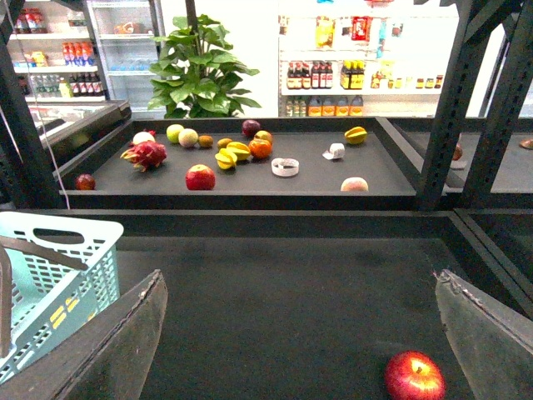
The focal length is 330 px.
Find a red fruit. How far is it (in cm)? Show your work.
Pixel: (146, 154)
Endpoints: (129, 161), (165, 149)
Apparent size = sqrt((165 - 129)**2 + (161 - 149)**2) = 38 px
Physical size ~ 13.3 cm
Depth = focal length * physical size / apparent size = 330 * 13.3 / 38 = 115.5 cm
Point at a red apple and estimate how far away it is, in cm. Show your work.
Pixel: (201, 175)
Endpoints: (185, 177), (214, 177)
Apparent size = 214 - 185 = 29 px
Physical size ~ 8.8 cm
Depth = focal length * physical size / apparent size = 330 * 8.8 / 29 = 100.1 cm
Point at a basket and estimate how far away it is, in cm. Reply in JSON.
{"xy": [56, 297], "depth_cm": 43.2}
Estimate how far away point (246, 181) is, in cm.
109.7
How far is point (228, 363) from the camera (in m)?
0.555
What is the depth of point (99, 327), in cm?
7.3
